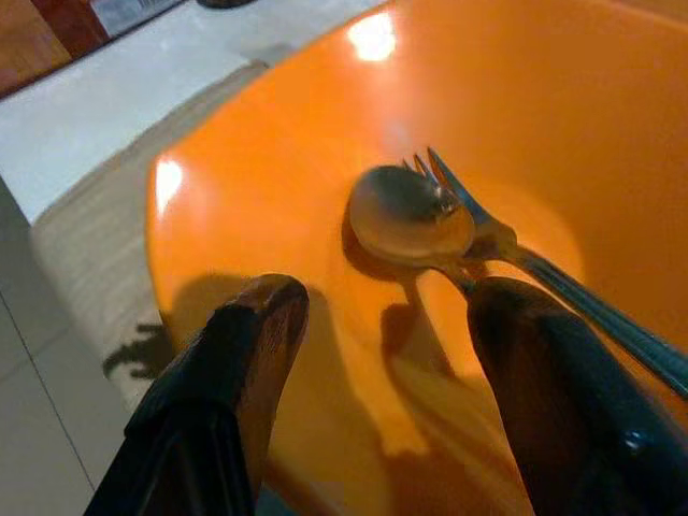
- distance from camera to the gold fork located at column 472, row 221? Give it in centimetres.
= 16.2
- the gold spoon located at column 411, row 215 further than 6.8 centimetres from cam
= Yes.
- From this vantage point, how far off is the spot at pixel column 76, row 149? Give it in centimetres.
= 27.1
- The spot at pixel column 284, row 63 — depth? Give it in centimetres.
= 17.2
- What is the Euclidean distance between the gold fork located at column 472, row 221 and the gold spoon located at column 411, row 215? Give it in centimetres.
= 2.4
